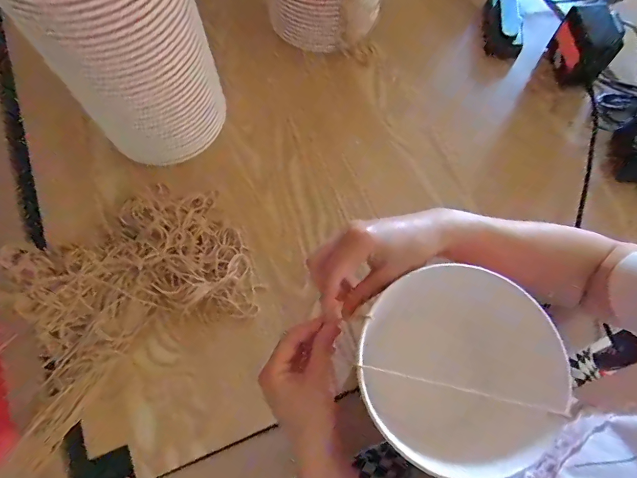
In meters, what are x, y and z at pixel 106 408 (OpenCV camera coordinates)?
(-0.224, 0.179, 0.401)

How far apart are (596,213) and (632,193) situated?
44 millimetres

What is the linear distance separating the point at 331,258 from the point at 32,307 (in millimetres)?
328

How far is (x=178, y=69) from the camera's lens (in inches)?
17.65

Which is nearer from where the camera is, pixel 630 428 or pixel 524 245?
pixel 630 428

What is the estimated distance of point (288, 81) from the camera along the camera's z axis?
1.842 feet

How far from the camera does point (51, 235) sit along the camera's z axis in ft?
1.564

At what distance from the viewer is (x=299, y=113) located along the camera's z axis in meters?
0.542

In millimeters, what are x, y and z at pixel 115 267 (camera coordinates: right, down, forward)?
(-224, 32, 426)

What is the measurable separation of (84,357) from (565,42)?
0.725 m

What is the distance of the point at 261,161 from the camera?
515mm

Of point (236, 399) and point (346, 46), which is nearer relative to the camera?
point (236, 399)

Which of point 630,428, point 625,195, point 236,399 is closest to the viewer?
point 630,428

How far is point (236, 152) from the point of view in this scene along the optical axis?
51.9cm

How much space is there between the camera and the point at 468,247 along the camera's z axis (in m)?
0.359

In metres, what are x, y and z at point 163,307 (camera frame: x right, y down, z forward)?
(-0.173, 0.077, 0.429)

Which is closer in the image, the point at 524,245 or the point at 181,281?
the point at 524,245

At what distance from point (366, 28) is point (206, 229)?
370mm

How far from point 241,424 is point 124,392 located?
5.08 inches

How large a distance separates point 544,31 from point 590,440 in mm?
569

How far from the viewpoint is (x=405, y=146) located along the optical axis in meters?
0.538

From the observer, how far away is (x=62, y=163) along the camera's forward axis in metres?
0.518

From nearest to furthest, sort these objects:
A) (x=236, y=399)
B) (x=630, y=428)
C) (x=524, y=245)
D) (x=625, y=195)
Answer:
(x=630, y=428)
(x=524, y=245)
(x=236, y=399)
(x=625, y=195)
